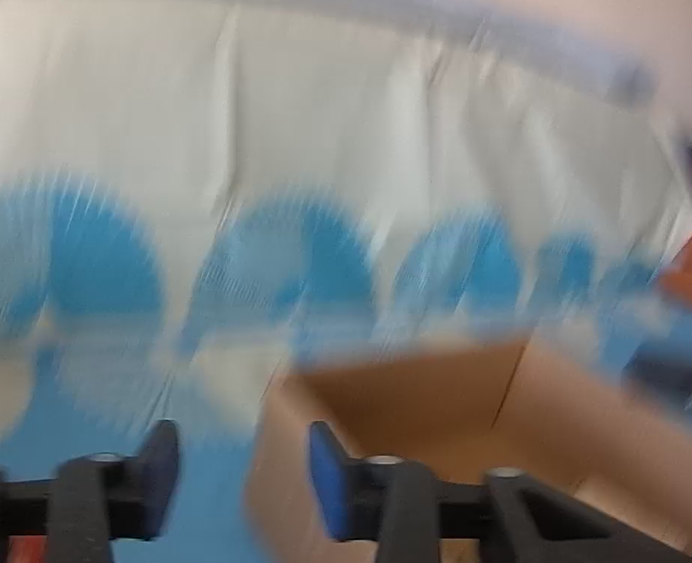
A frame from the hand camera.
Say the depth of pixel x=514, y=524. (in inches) ~3.1 in
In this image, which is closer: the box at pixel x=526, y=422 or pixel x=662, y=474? Pixel x=662, y=474
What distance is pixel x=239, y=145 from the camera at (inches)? ~24.4 in
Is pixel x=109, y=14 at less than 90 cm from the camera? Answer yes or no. Yes
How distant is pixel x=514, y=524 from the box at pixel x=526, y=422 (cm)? ~47.1 cm
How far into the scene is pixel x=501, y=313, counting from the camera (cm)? ~88.5 cm
